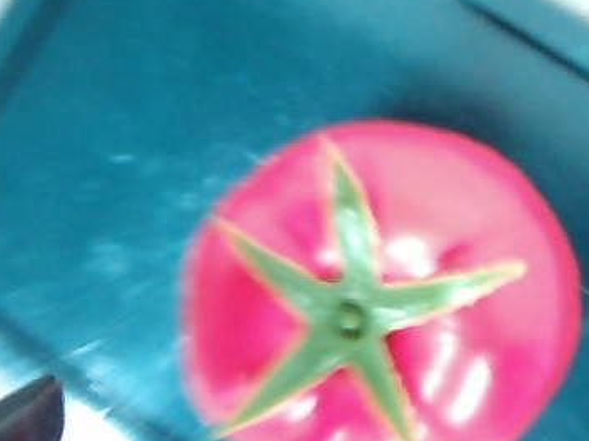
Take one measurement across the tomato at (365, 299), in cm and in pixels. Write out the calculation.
Physical span ≈ 7.1 cm
Edges: (221, 203), (536, 413)
Span in pixels = sqrt((536 - 221)^2 + (413 - 203)^2) = 379 px
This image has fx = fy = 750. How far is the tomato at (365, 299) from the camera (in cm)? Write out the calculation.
Depth = focal length * physical span / span in pixels = 750 * 7.1 / 379 = 14.1 cm
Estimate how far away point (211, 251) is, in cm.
14.0
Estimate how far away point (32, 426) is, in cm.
11.3
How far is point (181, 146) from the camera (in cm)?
20.3
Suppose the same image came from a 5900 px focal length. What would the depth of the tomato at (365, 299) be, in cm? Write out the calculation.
Depth = focal length * physical span / span in pixels = 5900 * 7.1 / 379 = 110.5 cm
